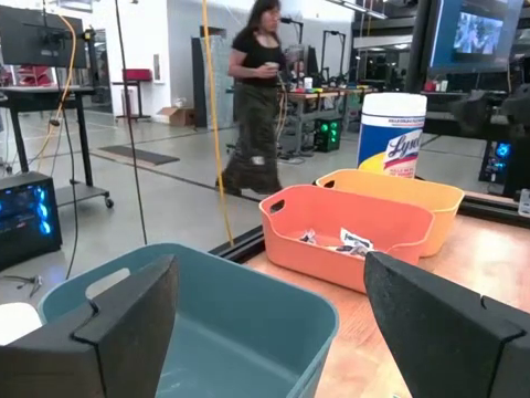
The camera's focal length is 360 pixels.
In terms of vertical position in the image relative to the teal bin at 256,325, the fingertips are further up.
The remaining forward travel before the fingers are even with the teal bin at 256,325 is 6 inches.
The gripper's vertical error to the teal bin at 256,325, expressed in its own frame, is 6 inches down.
